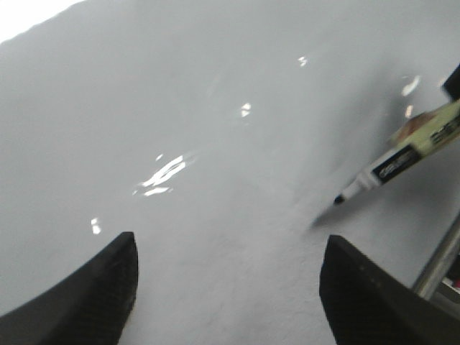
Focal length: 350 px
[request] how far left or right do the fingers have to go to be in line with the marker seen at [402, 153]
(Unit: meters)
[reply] right: 0.103 m
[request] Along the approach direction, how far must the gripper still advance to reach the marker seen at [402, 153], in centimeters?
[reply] 10.0 cm
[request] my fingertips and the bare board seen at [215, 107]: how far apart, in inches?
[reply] 5.2 in
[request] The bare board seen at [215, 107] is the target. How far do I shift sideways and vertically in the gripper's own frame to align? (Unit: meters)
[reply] left: 0.007 m / up: 0.022 m
